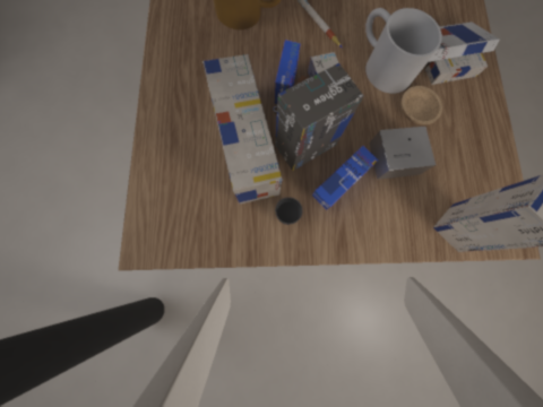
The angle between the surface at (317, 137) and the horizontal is 90 deg.
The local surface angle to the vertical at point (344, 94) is 90 deg.
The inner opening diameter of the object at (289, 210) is 1.4 inches.
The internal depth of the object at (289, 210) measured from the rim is 0.7 inches.
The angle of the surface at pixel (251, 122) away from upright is 90 deg.
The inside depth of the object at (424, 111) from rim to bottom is 0.5 inches.
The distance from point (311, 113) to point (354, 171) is 5.0 inches.
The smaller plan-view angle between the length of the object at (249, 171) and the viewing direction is 18 deg.
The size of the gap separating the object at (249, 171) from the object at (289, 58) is 1.2 inches.
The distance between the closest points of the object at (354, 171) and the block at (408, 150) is 0.2 inches.
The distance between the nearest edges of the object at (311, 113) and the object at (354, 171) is 1.2 inches.
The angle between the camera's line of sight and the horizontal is 77 deg.
